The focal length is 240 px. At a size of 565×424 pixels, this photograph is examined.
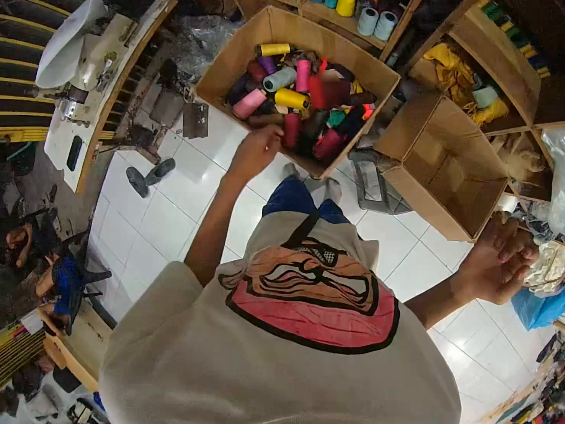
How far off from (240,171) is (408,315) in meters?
0.362

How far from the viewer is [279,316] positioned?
20.4 cm

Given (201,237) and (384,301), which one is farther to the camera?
(201,237)

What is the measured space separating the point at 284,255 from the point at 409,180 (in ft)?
1.433

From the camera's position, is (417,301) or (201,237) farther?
(201,237)

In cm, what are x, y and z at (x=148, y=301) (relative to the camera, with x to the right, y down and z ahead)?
(-15.6, 10.3, 22.7)

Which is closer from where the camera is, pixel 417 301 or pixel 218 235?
pixel 417 301

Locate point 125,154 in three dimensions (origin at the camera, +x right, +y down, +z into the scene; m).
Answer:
(-1.202, -0.453, 1.475)

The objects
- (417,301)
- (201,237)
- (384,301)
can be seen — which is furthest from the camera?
(201,237)

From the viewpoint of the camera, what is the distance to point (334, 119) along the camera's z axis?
0.697m

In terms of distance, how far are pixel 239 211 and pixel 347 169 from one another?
69.6 centimetres

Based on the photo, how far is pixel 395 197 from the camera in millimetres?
825

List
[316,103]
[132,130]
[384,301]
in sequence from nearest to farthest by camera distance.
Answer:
1. [384,301]
2. [316,103]
3. [132,130]

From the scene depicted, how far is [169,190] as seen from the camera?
1486 mm

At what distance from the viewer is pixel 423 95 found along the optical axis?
62.9 centimetres

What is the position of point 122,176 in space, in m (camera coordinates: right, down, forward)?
(-1.246, -0.285, 1.512)

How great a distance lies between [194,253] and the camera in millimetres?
389

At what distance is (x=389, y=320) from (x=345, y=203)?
3.564 ft

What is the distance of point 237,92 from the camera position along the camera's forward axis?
666 millimetres

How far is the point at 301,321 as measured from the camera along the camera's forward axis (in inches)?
7.95

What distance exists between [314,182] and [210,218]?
88.3 centimetres

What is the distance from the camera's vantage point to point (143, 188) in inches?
59.79

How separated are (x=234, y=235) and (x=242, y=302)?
4.130 feet
